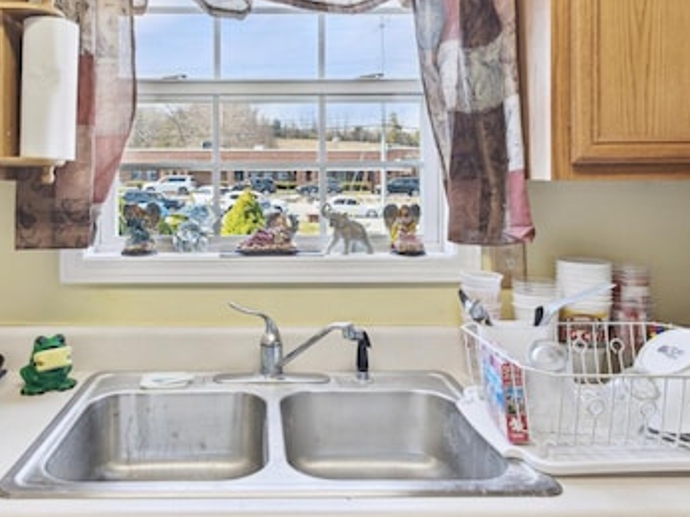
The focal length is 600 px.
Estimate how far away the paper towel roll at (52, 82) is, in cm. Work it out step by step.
Endpoints: (51, 15), (47, 164)
Physical size ≈ 31.6 cm
Apparent size = √((51 - 47)² + (164 - 15)²) = 149 px
Distance = focal length × physical size / apparent size = 600 × 31.6 / 149 = 127.2 cm
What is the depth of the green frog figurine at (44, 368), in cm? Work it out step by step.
Endpoints: (43, 335), (43, 394)
Physical size ≈ 13.6 cm
Apparent size = 394 - 335 = 59 px
Distance = focal length × physical size / apparent size = 600 × 13.6 / 59 = 138.3 cm
